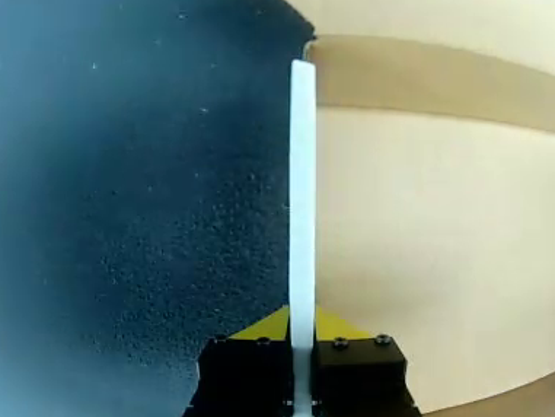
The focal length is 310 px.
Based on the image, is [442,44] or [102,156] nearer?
[442,44]

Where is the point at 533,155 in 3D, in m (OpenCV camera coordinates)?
(0.117, -0.024, 0.103)

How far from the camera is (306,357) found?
0.08m

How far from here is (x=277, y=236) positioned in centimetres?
11.4

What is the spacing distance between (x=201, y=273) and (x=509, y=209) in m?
0.13

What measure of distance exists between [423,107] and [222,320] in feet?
0.39

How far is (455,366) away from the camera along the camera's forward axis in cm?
11.4

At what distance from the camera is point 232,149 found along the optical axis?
0.11 m

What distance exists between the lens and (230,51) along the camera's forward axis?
0.11 metres

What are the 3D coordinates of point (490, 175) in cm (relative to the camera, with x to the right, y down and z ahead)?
(8.9, -1.3, 10.6)

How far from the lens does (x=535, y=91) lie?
95 millimetres

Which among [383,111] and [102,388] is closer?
[383,111]

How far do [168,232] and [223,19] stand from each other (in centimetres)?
9.1

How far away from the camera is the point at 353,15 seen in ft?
0.33

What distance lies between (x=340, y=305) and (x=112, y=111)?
0.13 m

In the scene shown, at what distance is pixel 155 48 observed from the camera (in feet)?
0.38

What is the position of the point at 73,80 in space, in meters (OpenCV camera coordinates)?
(-0.103, -0.062, 0.119)

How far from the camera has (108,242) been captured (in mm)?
121

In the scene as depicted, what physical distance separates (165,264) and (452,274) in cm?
11.9

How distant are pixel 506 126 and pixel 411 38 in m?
0.06

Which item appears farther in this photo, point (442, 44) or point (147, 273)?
point (147, 273)
